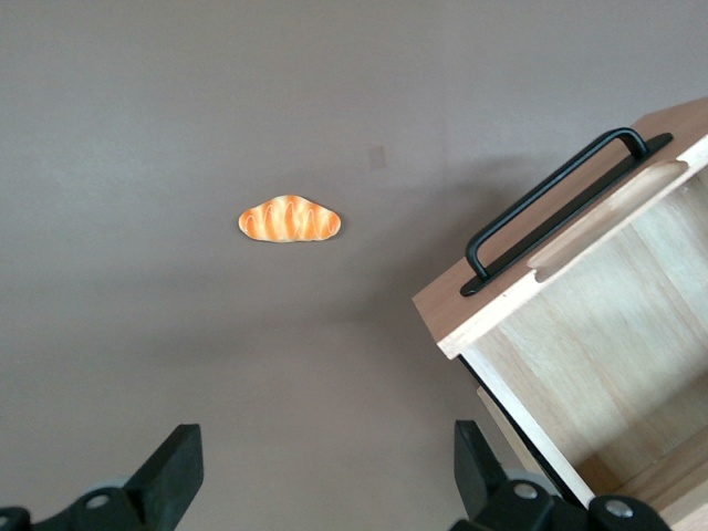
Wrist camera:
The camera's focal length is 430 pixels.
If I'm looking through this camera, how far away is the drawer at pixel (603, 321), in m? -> Approx. 0.414 m.
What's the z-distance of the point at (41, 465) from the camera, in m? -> Approx. 0.651 m.
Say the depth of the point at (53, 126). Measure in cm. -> Approx. 56.8 cm.
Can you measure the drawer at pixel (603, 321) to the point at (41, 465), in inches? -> Approx. 31.4 in.
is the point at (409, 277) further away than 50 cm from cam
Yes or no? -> Yes.
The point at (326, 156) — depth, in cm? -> Approx. 58.1 cm.
